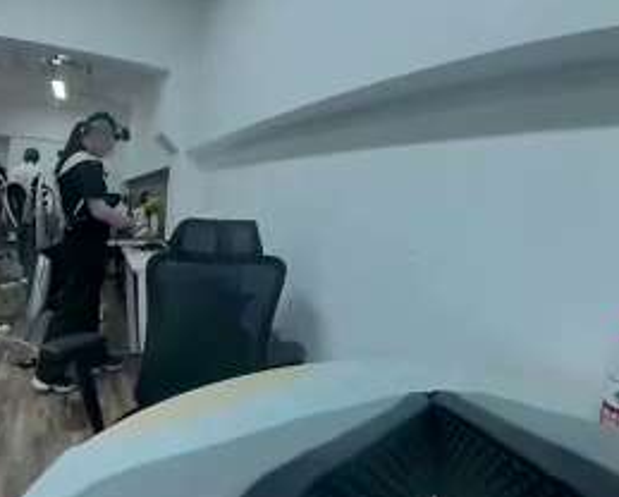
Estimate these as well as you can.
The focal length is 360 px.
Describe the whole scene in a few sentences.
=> A room with pale walls and a wood-look floor has a black mesh office chair standing behind a light-coloured surface with a curved edge. On the left, a person in dark clothes with a device strapped to their head stands at a table, and someone else is visible further back. A dark, textured piece juts into the bottom of the view.
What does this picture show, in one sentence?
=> It shows an office-like room with a black mesh chair in front of a plain wall and a person wearing headgear working at a table on the left.
How much distance separates the camera from the point at (185, 10) (metres)? No need to be exact.
=> Approximately 2.8 m.
Which is farther out, the point at (364, 22) or the point at (206, 316)?
=> The point at (206, 316).
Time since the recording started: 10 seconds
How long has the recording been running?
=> The recording has been running for 10 seconds.
Which has the larger depth value, the point at (555, 350) or the point at (362, 156)?
=> The point at (362, 156).
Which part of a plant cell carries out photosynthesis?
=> The chloroplast
The point at (161, 41) is how far from the point at (192, 426) (metres)? No need to be exact.
=> Approximately 3.1 m.
